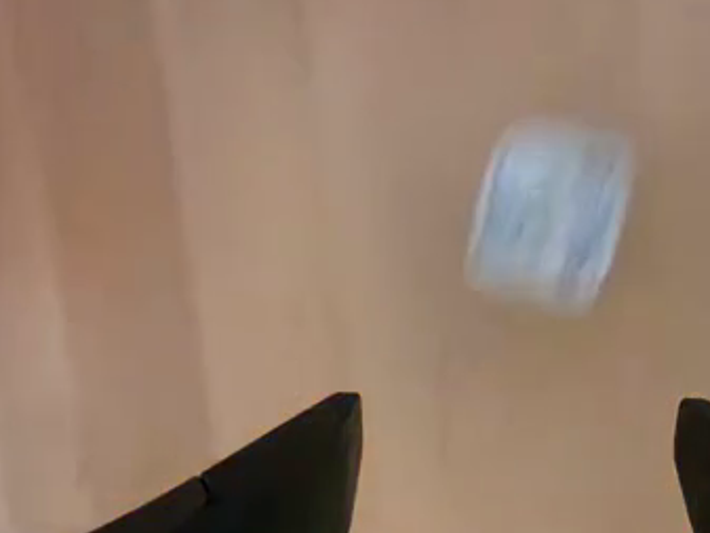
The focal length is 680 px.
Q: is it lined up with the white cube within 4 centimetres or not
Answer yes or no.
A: yes
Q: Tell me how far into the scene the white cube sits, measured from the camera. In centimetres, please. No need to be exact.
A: around 15 centimetres
